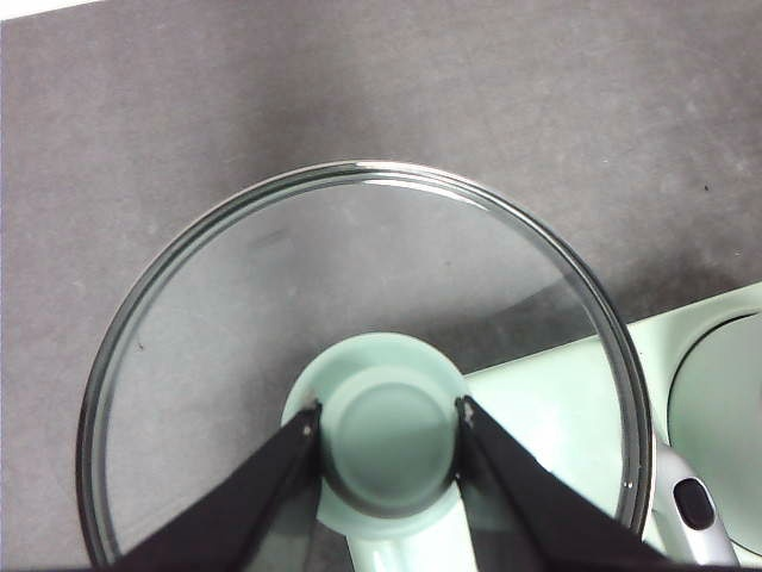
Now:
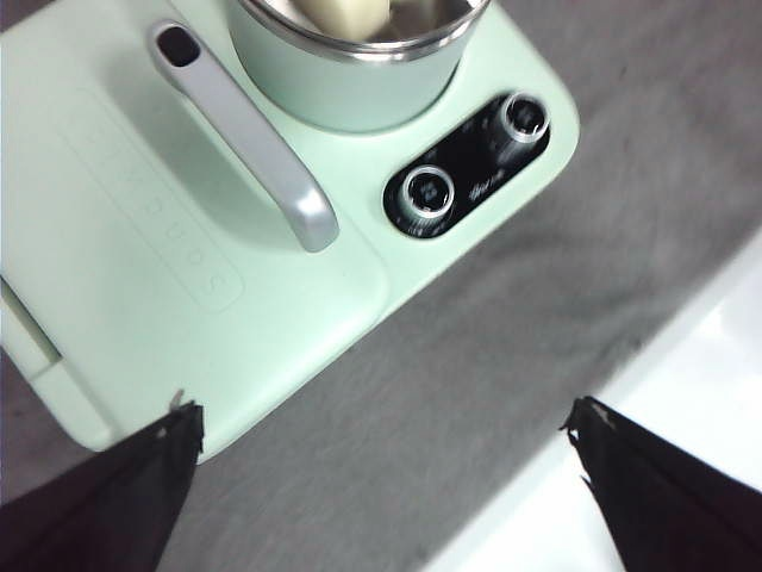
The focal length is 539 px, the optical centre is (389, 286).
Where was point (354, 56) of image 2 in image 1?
out of view
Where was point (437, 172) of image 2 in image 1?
out of view
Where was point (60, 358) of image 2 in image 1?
out of view
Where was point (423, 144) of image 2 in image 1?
out of view
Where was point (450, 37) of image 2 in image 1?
out of view
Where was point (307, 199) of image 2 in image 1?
out of view
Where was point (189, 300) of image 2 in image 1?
out of view
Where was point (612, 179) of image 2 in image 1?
out of view
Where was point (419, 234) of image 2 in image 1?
out of view
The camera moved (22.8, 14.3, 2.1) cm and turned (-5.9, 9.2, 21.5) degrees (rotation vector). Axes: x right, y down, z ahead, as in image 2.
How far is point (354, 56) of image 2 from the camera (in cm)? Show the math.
In image 1: out of view, so can't triangulate
Depth ≈ 26.7 cm
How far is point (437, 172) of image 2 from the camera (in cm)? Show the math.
In image 1: out of view, so can't triangulate
Depth ≈ 33.5 cm
